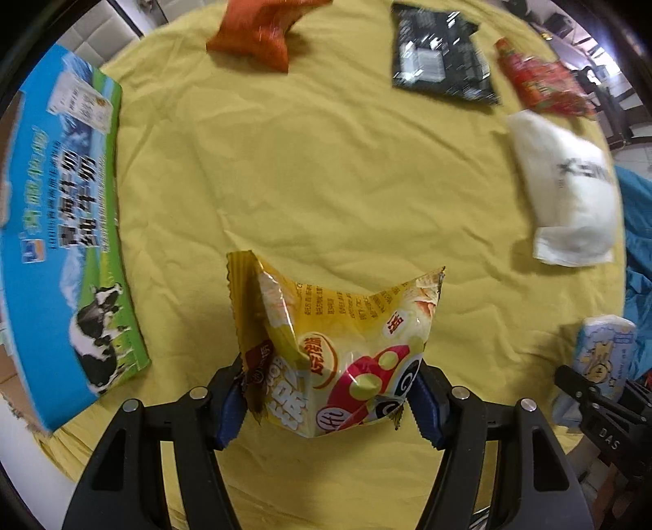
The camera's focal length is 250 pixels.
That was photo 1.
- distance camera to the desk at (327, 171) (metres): 0.121
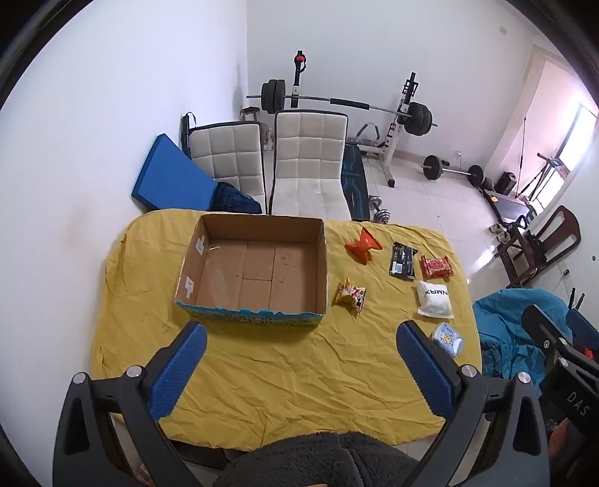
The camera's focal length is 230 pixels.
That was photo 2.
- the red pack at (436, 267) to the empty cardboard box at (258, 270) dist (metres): 0.521
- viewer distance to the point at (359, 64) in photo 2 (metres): 1.437
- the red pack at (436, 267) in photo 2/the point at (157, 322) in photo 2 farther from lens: red pack at (436, 267) in photo 2
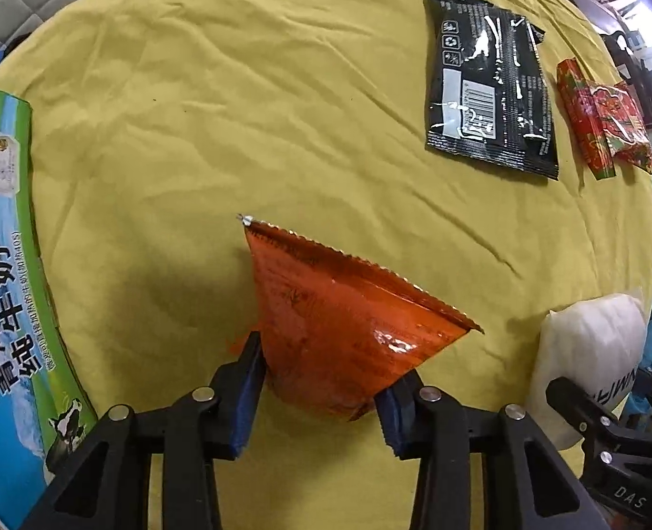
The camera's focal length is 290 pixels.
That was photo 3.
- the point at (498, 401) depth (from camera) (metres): 0.138
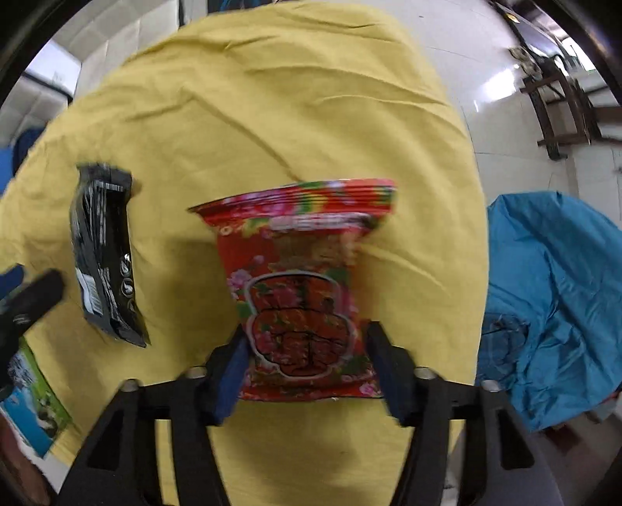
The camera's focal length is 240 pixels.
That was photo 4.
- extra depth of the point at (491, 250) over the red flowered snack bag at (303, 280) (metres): 0.278
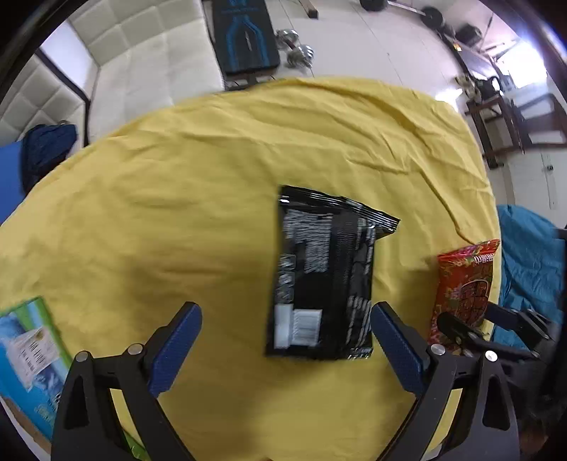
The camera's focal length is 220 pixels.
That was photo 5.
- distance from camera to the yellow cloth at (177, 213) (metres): 0.122
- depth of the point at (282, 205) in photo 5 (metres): 0.129
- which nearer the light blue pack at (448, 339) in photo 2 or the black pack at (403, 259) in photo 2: light blue pack
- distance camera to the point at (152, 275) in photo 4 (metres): 0.115
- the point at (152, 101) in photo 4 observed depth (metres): 0.094
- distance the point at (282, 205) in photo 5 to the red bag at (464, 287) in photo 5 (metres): 0.157
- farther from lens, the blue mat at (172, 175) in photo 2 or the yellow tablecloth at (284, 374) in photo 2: blue mat
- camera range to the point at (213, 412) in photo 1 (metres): 0.069
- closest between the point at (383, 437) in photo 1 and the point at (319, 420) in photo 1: point at (319, 420) in photo 1
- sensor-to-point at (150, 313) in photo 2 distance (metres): 0.495
